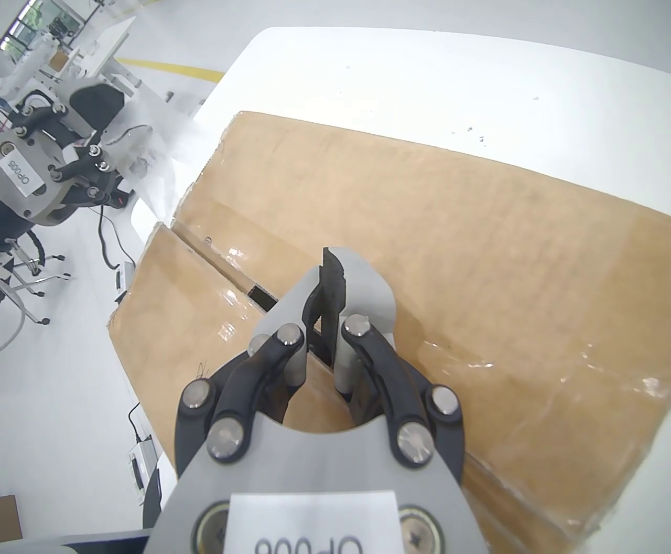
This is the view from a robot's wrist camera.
Input: Is the spot at pixel <256, 281> more remote from the camera than the spot at pixel <529, 366>? (Y/N)
Output: Y
Input: How far from the camera would you say the spot at pixel <85, 65> is in centimetres? A rough figure will do. Number only.
Output: 154
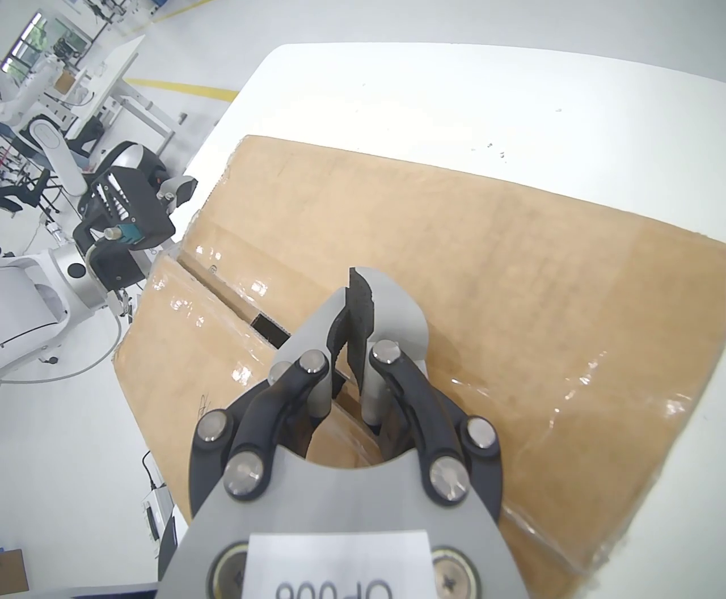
Input: Is the spot at pixel <202, 266> more remote from the camera than the spot at pixel <368, 43>? (Y/N)
Output: N
Input: How far from the camera would you say the spot at pixel <83, 489> is in centimetres? A rough figure will do. Number only.
Output: 146
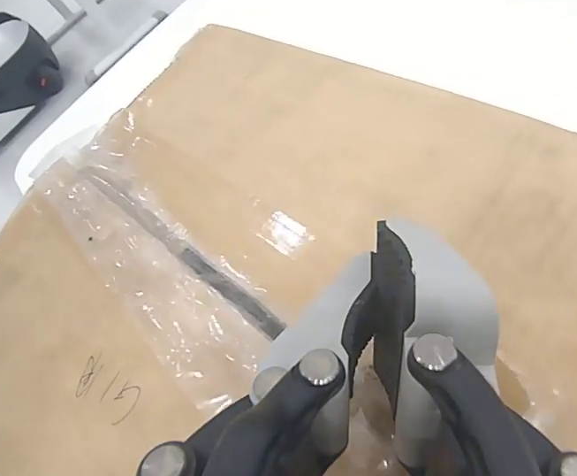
Input: Is the spot at pixel <311, 456> more remote from the camera than the spot at pixel <180, 221>? (Y/N)
Output: N
Input: How far from the camera would you say the spot at pixel <164, 188> is in centimetres? A rough figure will do. Number only.
Output: 23
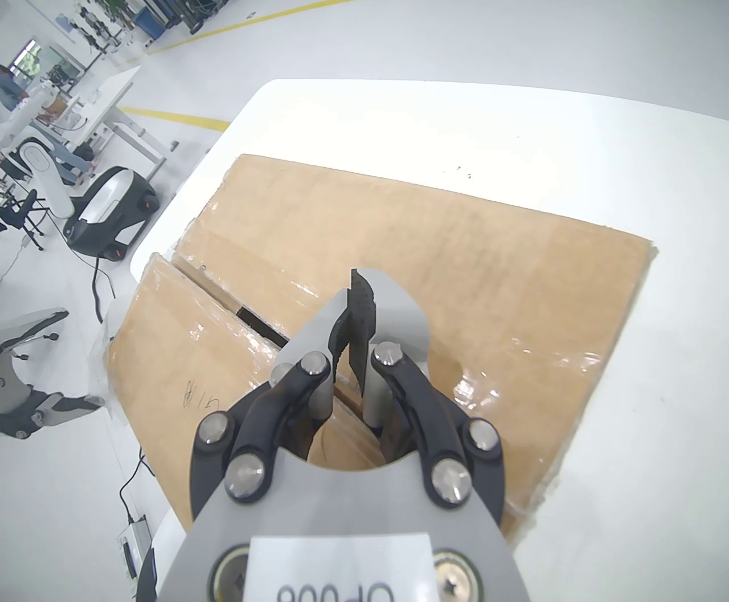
Input: Is the spot at pixel <303, 380> more remote from the camera than the spot at pixel <193, 60>? (Y/N)
Output: N
Input: How far from the camera would you say the spot at pixel <471, 300> is in centimetres? A rough figure will do. Number only.
Output: 12
